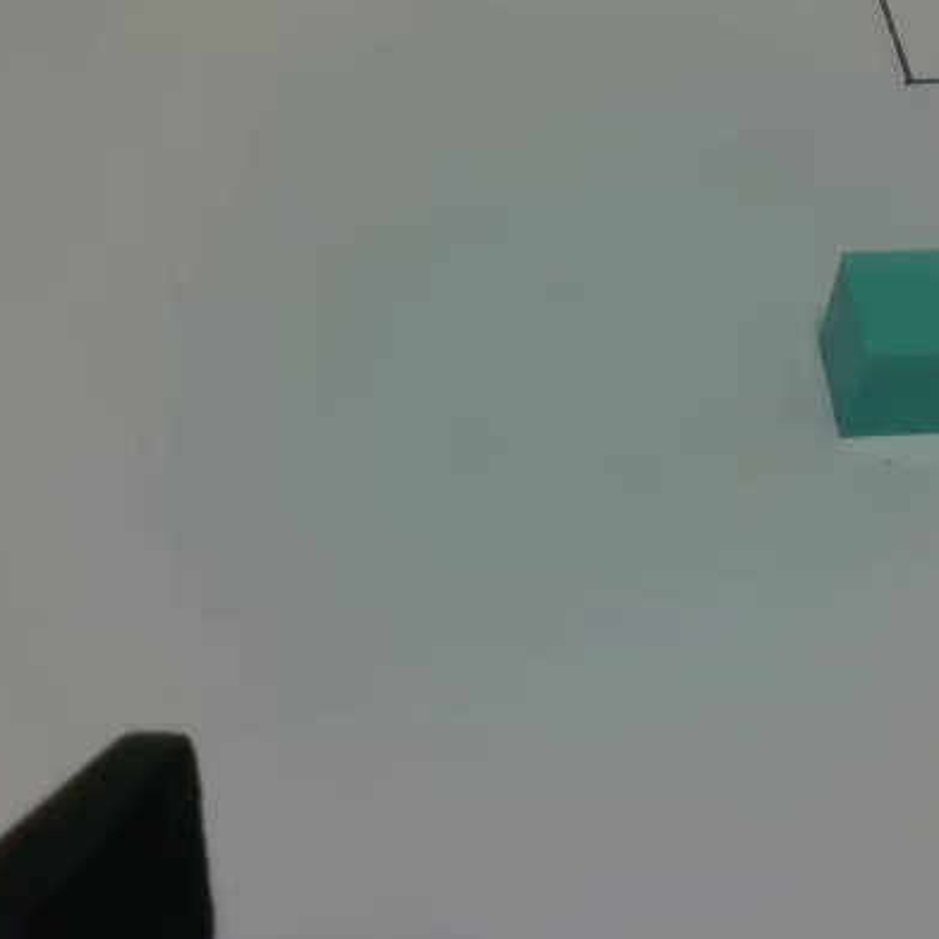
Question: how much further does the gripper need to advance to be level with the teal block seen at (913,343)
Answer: ~28.2 cm

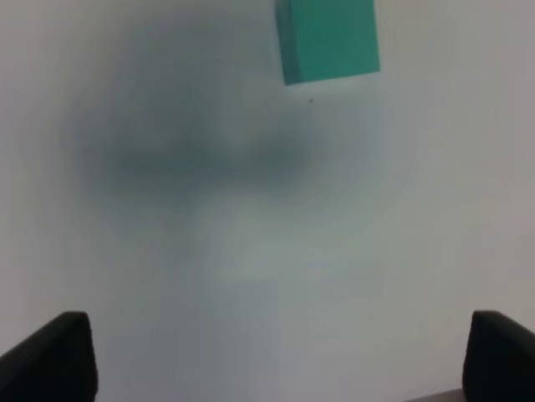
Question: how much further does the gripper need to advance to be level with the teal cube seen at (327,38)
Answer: ~16.1 cm

